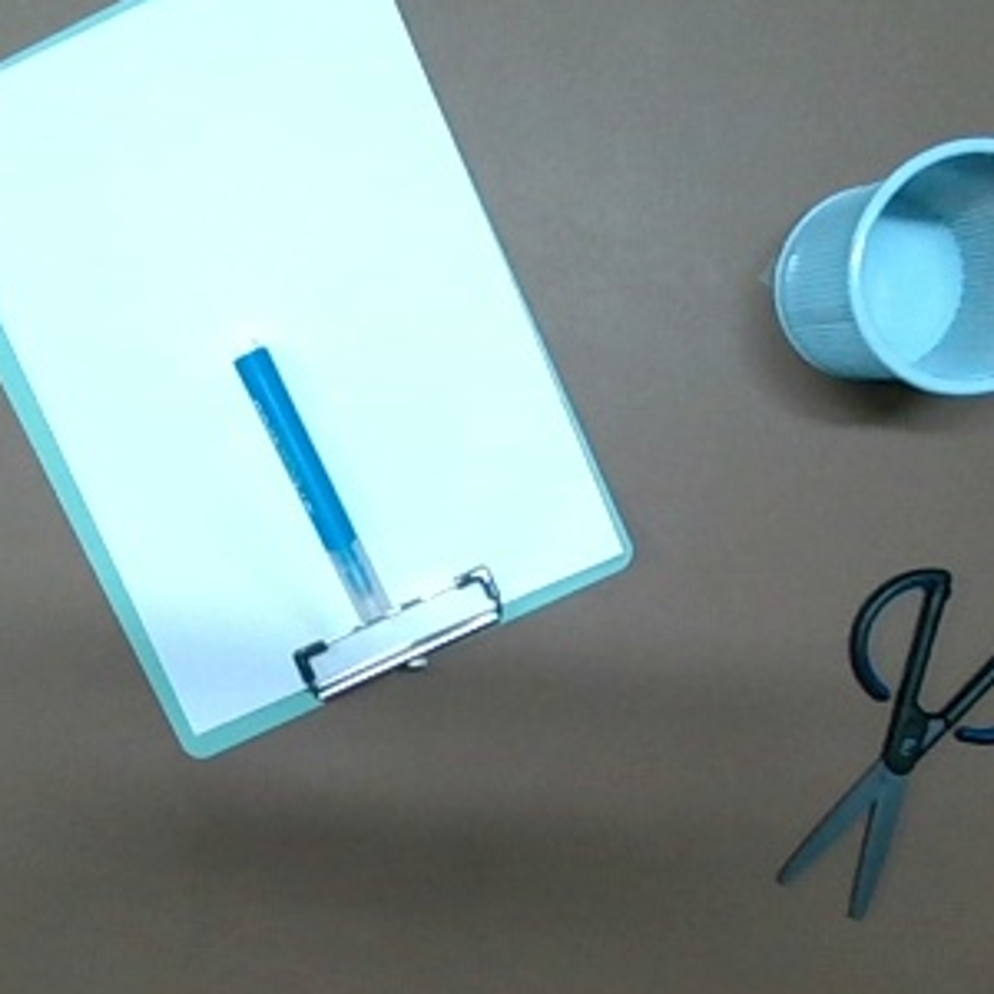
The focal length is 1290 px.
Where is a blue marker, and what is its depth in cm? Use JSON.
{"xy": [263, 379], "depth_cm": 55.0}
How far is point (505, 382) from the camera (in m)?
0.56
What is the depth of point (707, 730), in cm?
58.0
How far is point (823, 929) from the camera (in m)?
0.59
